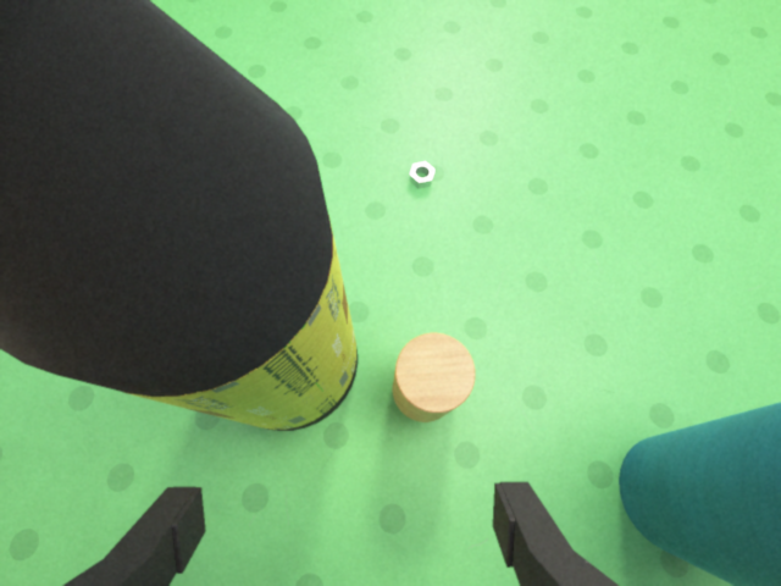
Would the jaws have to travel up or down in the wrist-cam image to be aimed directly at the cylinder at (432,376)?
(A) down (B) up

(B)

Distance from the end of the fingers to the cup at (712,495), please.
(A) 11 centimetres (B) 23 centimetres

(A)

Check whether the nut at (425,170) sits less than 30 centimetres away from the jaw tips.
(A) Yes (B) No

(A)

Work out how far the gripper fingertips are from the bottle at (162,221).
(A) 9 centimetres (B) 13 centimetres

(A)

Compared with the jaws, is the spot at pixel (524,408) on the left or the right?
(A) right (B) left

(A)

